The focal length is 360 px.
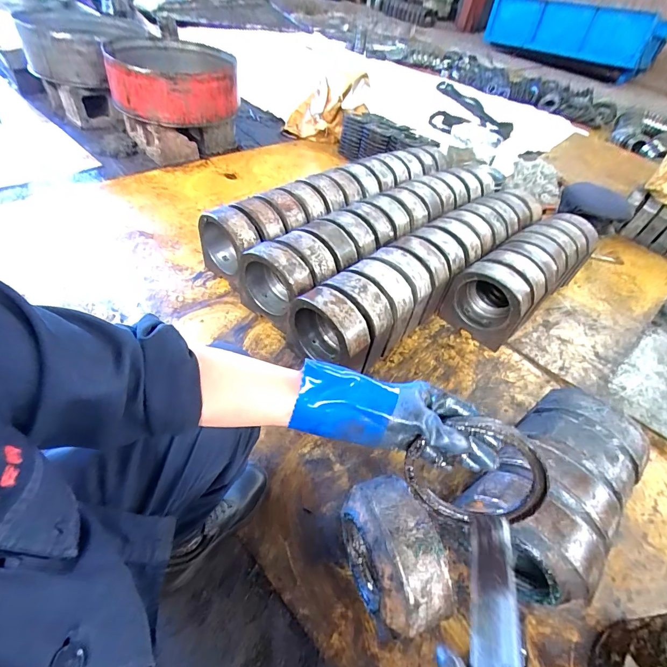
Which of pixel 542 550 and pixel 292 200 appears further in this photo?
pixel 292 200

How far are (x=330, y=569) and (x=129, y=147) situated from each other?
1.91m

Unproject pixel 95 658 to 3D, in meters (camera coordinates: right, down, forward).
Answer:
(-0.162, 0.221, 0.248)

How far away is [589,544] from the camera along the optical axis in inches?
23.97

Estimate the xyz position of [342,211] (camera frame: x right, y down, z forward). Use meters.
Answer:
(0.029, -0.404, 1.203)

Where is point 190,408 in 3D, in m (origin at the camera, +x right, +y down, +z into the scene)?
(-0.146, 0.076, 0.372)

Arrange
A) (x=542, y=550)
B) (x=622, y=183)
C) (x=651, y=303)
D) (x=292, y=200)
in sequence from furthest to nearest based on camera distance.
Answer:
(x=622, y=183), (x=651, y=303), (x=292, y=200), (x=542, y=550)

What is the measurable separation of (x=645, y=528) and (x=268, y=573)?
86.9cm

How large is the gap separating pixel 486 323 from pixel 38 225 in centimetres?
162.6

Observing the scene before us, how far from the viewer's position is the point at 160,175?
5.137 ft

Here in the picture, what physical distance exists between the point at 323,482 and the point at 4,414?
695 millimetres

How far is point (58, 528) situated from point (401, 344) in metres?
0.98

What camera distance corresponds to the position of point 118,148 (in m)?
1.68

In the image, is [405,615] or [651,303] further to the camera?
[651,303]

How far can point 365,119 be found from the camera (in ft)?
6.18

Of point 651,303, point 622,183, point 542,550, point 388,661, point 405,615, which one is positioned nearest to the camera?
point 405,615

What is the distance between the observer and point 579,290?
146.4 centimetres

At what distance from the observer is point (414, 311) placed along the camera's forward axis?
3.578ft

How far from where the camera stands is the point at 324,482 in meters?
0.84

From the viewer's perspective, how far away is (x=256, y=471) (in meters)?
0.78

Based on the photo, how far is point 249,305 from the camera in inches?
45.55

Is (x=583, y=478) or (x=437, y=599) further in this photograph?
(x=583, y=478)

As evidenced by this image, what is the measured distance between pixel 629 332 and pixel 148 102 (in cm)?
198.3
